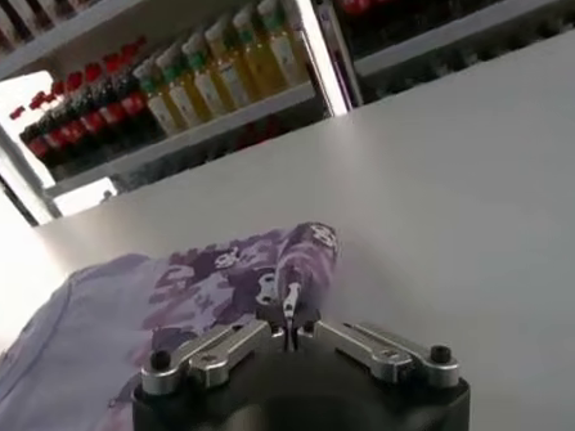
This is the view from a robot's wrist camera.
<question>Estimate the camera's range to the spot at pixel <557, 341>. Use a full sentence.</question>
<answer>The image puts the spot at pixel <557, 341> at a depth of 18.8 cm.</answer>
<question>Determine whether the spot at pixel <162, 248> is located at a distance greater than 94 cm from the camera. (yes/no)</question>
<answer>no</answer>
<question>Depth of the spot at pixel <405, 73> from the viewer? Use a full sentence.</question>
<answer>The camera sees the spot at pixel <405, 73> at a depth of 117.5 cm.</answer>
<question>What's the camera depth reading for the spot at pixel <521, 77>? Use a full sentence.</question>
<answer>The distance from the camera to the spot at pixel <521, 77> comes out to 41.2 cm.</answer>
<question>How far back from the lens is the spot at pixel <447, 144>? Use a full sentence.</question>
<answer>The estimated depth of the spot at pixel <447, 144> from the camera is 36.7 cm.</answer>
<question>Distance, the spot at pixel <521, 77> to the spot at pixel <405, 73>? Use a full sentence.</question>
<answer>The 3D distance between the spot at pixel <521, 77> and the spot at pixel <405, 73> comes to 81.0 cm.</answer>
